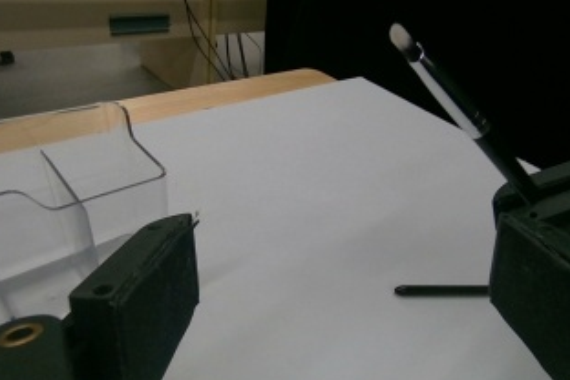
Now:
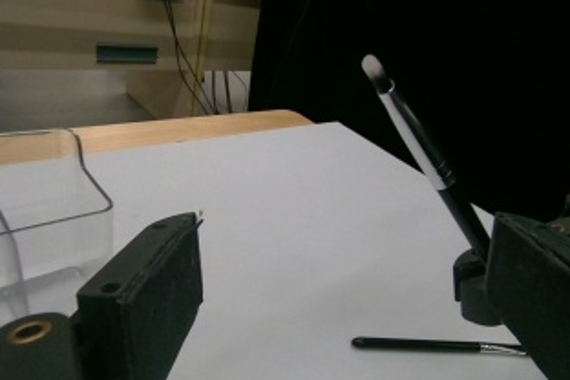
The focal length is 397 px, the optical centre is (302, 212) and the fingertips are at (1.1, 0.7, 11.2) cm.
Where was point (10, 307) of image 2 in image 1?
[79, 273]
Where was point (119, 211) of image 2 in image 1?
[170, 177]
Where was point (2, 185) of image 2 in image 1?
[63, 159]
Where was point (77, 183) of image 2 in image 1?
[129, 153]
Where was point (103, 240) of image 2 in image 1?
[160, 205]
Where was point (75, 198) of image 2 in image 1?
[130, 167]
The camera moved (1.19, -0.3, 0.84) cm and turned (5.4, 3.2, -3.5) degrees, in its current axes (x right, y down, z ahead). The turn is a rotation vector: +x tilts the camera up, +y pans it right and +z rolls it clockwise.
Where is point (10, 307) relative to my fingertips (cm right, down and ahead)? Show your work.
Match in image 1: (79, 273)
Lens distortion: small, but the shift is too small to rely on once the turn is undone
Depth by eye ≈ 18.2 cm
Right of the camera ≈ -13.6 cm
Down from the camera ≈ 4.4 cm
From the fingertips = (right, down, depth) - fingertips = (-13.6, 4.4, 18.2) - (1.1, 0.7, 11.2) = (-14.7, 3.7, 7.0) cm
Would the fingertips close on that exact spot? no
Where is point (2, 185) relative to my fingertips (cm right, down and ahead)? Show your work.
Match in image 1: (63, 159)
Lens distortion: small
With the camera's turn undone = (63, 159) rotated by (-5.4, -3.2, 3.5) degrees = (37, 180)
Shift in x = 37 - 2 = 35 px
Pixels from centre = 37 - 302 = -265 px
Depth = (focal length · move right - pixels from centre · move ahead) / shift = (397 · 1.19 - (-265) · 0.84) / 35 = (472.43 - (-222.6)) / 35 = 695.03 / 35 = 19.9 cm
Right of the camera ≈ -15.2 cm
Down from the camera ≈ -1.4 cm
From the fingertips = (right, down, depth) - fingertips = (-15.2, -1.4, 19.9) - (1.1, 0.7, 11.2) = (-16.3, -2.1, 8.7) cm
Would the fingertips close on that exact spot? no
